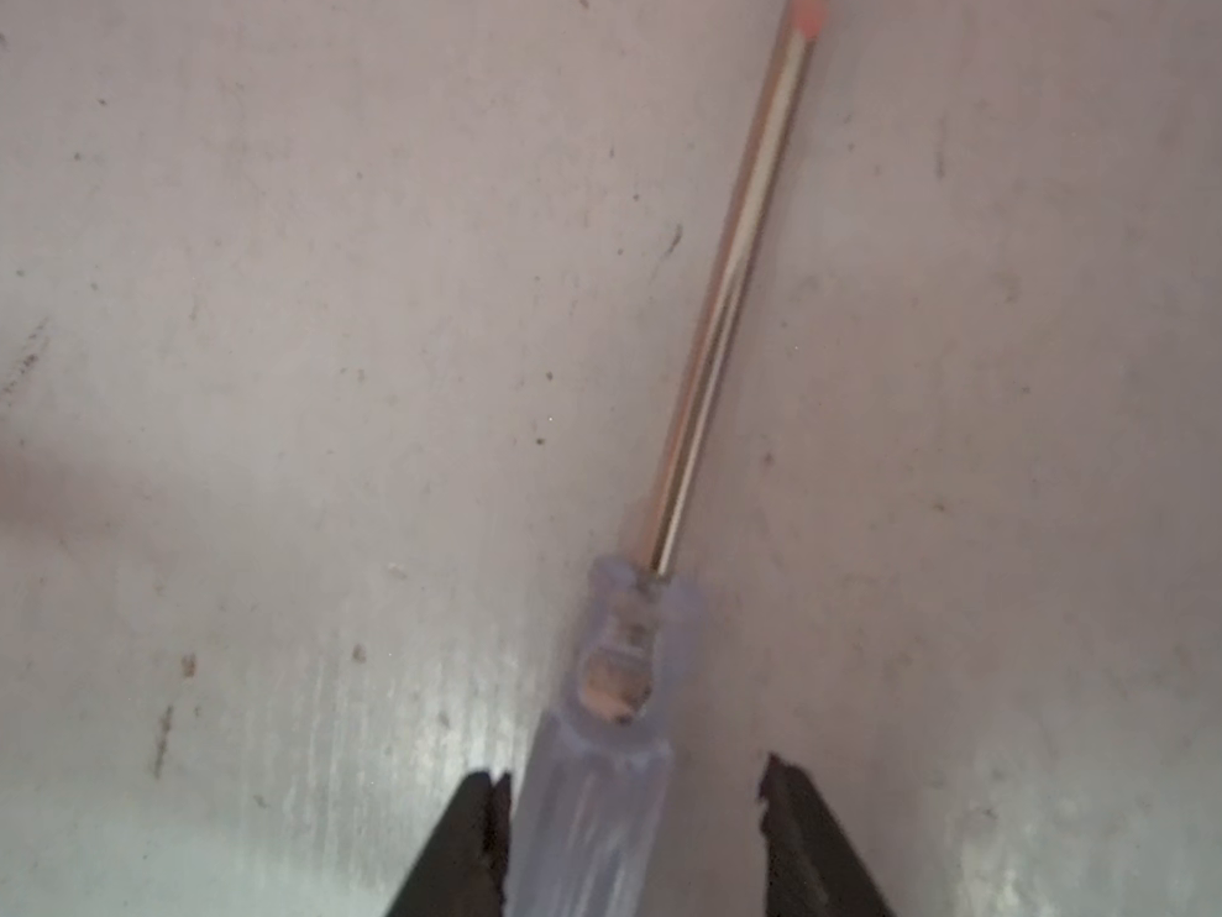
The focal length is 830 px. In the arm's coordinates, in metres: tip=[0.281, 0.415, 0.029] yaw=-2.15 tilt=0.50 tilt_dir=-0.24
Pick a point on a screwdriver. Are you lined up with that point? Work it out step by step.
Screwdriver: at (618, 670)
Spot straight below the gripper: (624, 769)
Gap right in the image ~ -0.001 m
Gap up in the image ~ 0.011 m
Image right, in the arm's axes = (cos(yaw), sin(yaw)) = (cos(-2.15), sin(-2.15)) = (-0.547, -0.837)
Image up, in the arm's axes = (-sin(yaw), cos(yaw)) = (0.837, -0.547)
Move = gap right * image right + gap up * image up = -0.001 * (-0.547, -0.837) + 0.011 * (0.837, -0.547) = (0.010, -0.005) m
Goal = tip + move = (0.281, 0.415) + (0.010, -0.005) = (0.291, 0.410) m
Length of the move = sqrt(0.010**2 + (-0.005)**2) = 0.011 m
Lined up (within 0.02 m)? 0.011 < 0.02, so yes
